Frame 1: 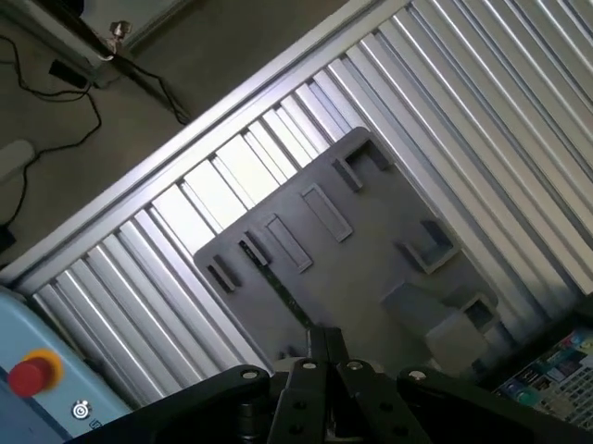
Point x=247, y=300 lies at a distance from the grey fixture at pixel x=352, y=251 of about 0.11 metres.
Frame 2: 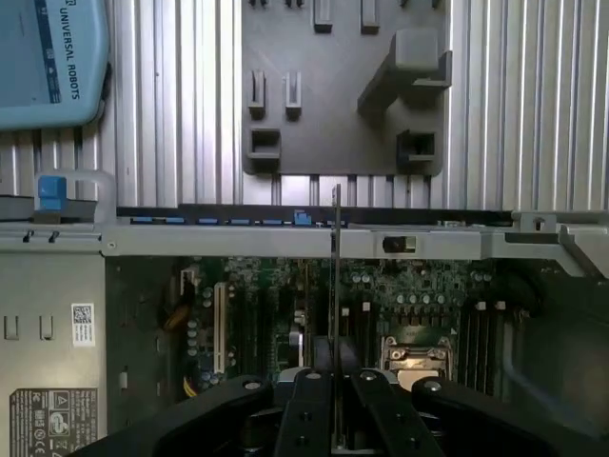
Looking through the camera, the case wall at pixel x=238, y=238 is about 0.22 metres away.
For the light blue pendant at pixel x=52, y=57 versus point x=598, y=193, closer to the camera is the light blue pendant at pixel x=52, y=57.
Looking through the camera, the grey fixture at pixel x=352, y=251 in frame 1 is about 0.34 metres away.
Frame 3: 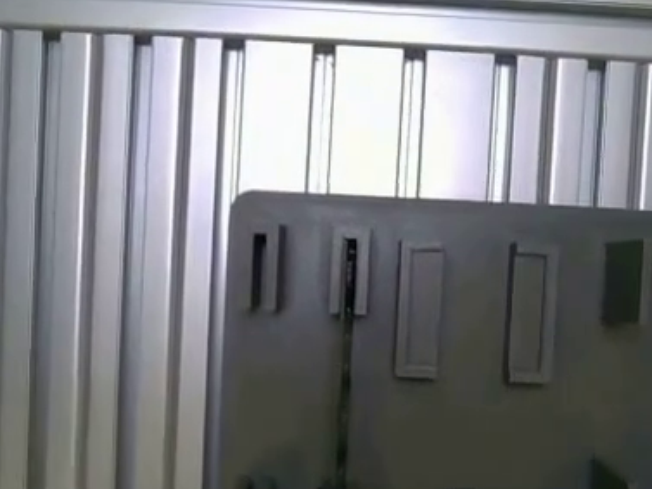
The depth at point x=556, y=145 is 0.30 metres.
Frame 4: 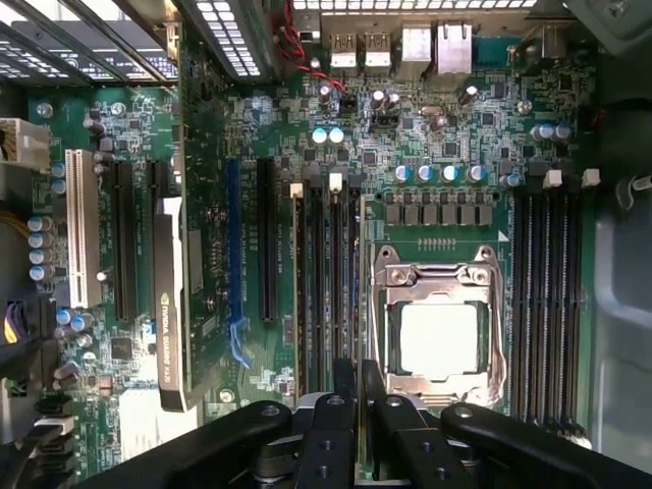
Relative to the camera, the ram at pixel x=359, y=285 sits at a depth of 0.23 metres.
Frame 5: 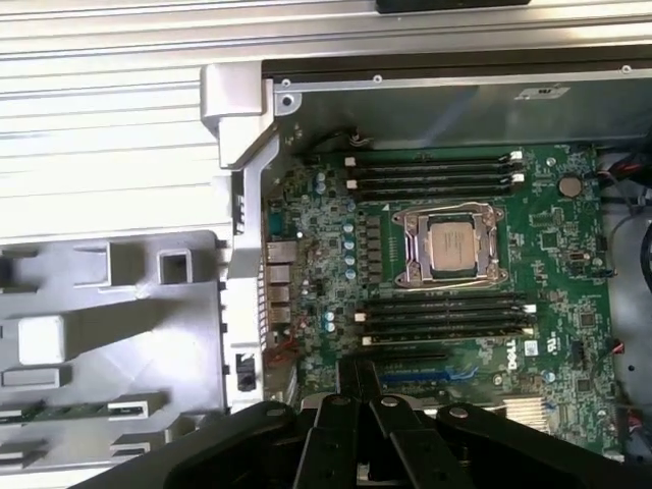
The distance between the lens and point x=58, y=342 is 0.24 metres.
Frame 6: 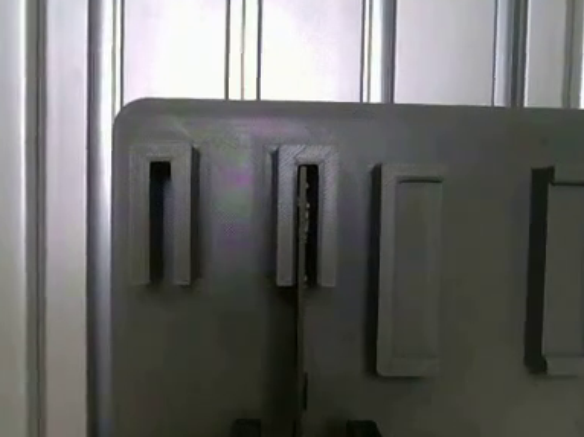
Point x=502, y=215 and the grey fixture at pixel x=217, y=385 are 0.10 metres apart.
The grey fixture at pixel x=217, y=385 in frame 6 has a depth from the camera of 0.17 metres.
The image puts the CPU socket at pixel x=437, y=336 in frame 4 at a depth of 0.22 metres.
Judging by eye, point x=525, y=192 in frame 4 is 0.22 metres from the camera.
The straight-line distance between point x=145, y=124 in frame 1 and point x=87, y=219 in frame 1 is 0.97 metres.
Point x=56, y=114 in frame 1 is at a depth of 1.22 metres.
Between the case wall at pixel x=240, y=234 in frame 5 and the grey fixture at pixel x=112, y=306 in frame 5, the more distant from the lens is the grey fixture.
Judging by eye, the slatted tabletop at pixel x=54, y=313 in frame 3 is 0.30 metres from the camera.
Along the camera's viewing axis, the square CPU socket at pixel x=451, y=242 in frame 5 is 0.36 metres out.
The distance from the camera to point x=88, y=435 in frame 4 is 0.23 metres.
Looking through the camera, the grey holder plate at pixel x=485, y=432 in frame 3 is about 0.29 metres away.
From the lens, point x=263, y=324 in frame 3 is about 0.29 metres away.
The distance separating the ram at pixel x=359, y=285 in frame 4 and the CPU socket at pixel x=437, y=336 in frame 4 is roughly 0.05 metres.
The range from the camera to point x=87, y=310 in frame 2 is 0.22 metres.
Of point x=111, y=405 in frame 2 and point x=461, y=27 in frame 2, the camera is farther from point x=461, y=27 in frame 2.
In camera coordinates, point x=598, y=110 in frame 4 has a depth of 0.22 metres.
